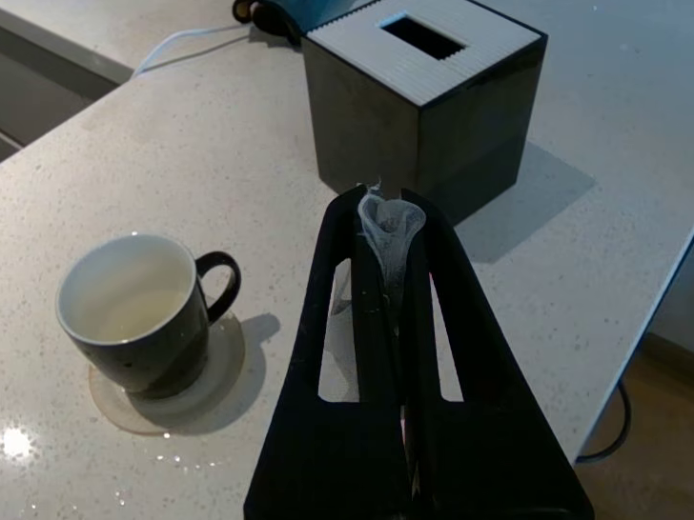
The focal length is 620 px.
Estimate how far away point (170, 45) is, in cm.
72.1
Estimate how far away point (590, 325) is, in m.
0.455
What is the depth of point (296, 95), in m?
0.649
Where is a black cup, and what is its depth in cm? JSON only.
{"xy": [136, 316], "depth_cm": 40.9}
